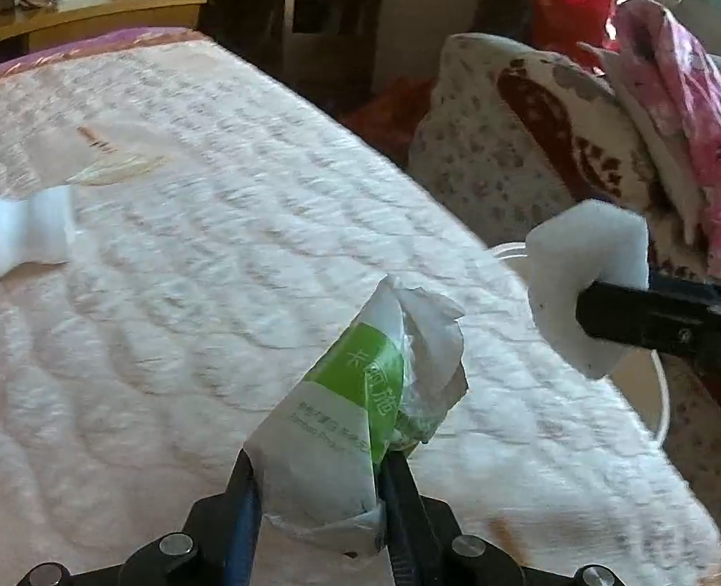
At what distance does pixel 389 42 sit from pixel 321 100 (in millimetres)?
337

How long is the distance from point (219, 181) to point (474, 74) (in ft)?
2.361

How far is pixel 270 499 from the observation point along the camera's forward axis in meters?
0.092

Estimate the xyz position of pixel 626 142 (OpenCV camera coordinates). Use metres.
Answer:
(0.464, -0.278, 0.638)

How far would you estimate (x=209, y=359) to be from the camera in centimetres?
17.6

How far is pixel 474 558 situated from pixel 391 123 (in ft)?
4.214

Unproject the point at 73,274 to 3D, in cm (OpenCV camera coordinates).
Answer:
(-14.3, -1.4, 18.8)

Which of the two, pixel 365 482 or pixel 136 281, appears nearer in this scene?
pixel 365 482

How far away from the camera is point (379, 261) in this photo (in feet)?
0.820

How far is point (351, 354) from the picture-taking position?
114 millimetres

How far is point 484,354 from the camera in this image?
22.3cm

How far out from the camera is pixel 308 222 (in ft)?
0.850

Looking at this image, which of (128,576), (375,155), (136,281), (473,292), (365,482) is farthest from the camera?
(375,155)

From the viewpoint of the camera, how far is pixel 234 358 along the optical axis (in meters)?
0.180

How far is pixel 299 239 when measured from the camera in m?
0.246

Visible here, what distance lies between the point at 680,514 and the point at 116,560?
27.9 cm

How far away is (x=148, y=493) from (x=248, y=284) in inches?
4.42

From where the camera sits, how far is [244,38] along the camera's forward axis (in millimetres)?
1270

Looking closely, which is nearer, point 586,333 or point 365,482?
point 365,482

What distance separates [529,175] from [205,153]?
2.140ft

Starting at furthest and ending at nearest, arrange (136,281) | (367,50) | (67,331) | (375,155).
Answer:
(367,50)
(375,155)
(136,281)
(67,331)

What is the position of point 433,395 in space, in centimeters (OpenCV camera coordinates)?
(2.1, 2.9, 12.3)

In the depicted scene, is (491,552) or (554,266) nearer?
(491,552)
